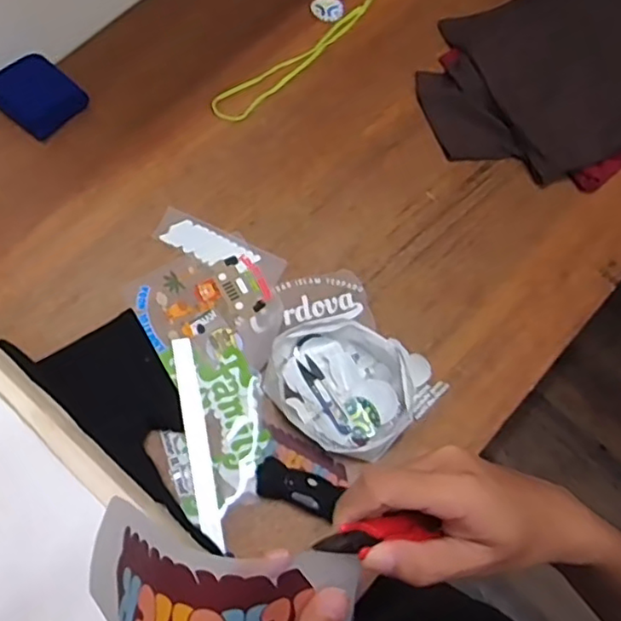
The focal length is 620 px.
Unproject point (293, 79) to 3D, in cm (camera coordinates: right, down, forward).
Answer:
(-3.1, -37.1, 104.2)

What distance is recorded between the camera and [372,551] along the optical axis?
11.56 inches

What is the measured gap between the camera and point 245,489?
30.74 inches

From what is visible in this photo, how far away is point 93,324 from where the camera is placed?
86.1 cm

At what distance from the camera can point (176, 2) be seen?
1.098 m

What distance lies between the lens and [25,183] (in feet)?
3.084

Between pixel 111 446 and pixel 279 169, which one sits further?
pixel 279 169

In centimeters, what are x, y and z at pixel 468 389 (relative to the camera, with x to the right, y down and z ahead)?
(21.7, 11.1, 87.4)

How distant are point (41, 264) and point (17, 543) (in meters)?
0.448

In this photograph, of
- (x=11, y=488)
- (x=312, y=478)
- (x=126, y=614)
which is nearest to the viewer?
(x=126, y=614)

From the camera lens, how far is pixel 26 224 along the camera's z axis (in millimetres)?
916

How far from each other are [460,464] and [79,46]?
987mm

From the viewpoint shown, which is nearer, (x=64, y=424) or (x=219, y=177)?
(x=64, y=424)

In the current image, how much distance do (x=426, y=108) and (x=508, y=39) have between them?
0.174 m

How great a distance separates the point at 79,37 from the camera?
102.4 centimetres

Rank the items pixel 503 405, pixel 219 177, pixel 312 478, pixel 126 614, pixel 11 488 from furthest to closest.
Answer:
pixel 219 177 > pixel 503 405 > pixel 312 478 > pixel 11 488 > pixel 126 614

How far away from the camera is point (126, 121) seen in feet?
3.233

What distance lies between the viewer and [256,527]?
0.775 metres

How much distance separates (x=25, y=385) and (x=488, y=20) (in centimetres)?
93.2

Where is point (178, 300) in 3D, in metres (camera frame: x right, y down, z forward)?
(-0.191, -0.014, 0.886)

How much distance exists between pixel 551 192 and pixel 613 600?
0.744 meters

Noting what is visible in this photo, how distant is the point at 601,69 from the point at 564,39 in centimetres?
7.9
